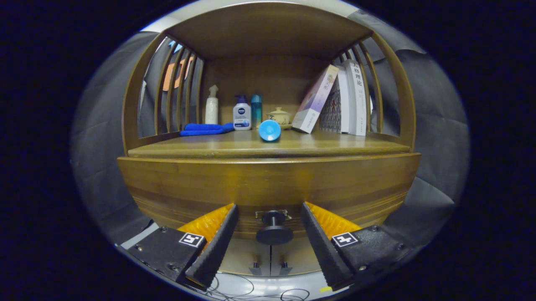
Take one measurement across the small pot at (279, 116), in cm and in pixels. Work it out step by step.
Actual size ≈ 6.4 cm
Edge pixels: (271, 111), (290, 120)
Apparent size = √((290 - 271)² + (120 - 111)²) = 21 px
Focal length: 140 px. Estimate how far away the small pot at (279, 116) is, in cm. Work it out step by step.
Distance from the camera = focal length × actual size / apparent size = 140 × 6.4 / 21 = 42.7 cm
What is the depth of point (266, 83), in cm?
44.0
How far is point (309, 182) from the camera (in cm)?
13.6
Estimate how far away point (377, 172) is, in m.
0.138
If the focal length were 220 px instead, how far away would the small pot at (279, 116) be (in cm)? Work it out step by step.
Distance from the camera = focal length × actual size / apparent size = 220 × 6.4 / 21 = 67.0 cm
